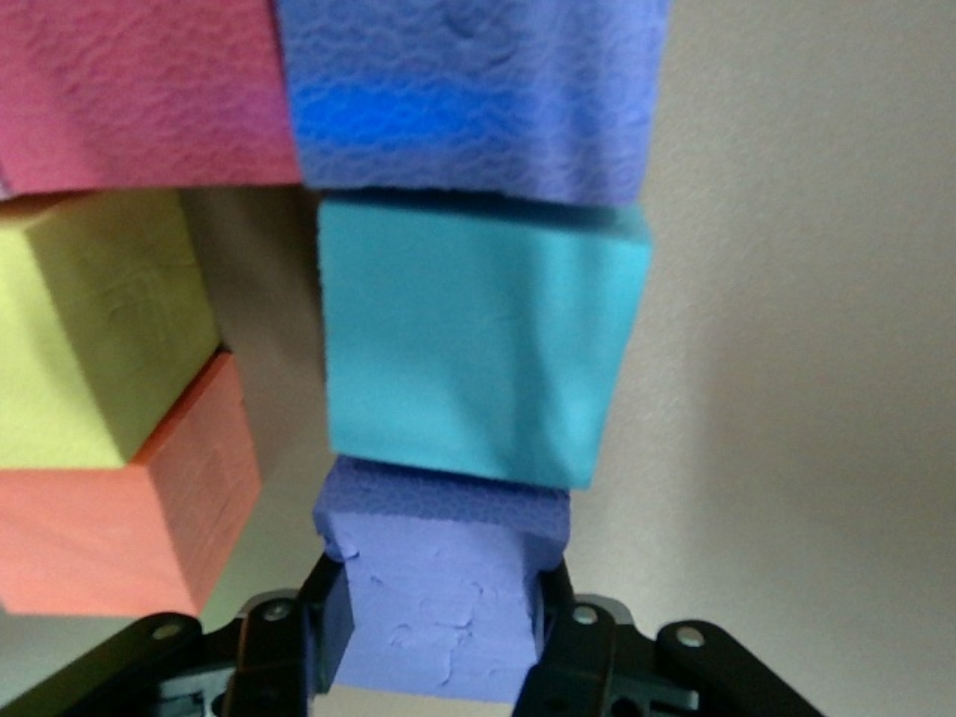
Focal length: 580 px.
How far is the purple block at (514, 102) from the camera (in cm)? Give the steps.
True size ≈ 5.8 cm
Edge pixels: (290, 102), (655, 102)
Apparent size = 655 − 290 = 365 px
Distance from the camera = focal length × true size / apparent size = 580 × 5.8 / 365 = 9.2 cm
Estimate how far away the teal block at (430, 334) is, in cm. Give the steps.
True size ≈ 5.9 cm
Edge pixels: (326, 326), (624, 349)
Apparent size = √((624 − 326)² + (349 − 326)²) = 299 px
Distance from the camera = focal length × true size / apparent size = 580 × 5.9 / 299 = 11.4 cm
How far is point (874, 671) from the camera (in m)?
0.239
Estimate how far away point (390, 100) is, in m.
0.091
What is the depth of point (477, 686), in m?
0.160
